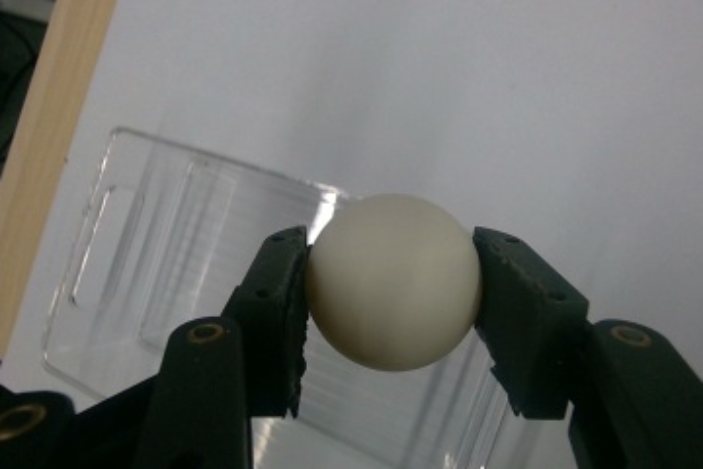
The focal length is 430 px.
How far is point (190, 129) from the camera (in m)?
0.337
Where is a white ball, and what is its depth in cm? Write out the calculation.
Pixel: (391, 262)
Opposite edges: (307, 283), (479, 283)
Apparent size = 479 - 307 = 172 px
Actual size ≈ 3.4 cm
Depth = focal length × actual size / apparent size = 430 × 3.4 / 172 = 8.5 cm
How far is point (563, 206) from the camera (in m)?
0.260
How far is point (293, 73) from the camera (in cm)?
31.4
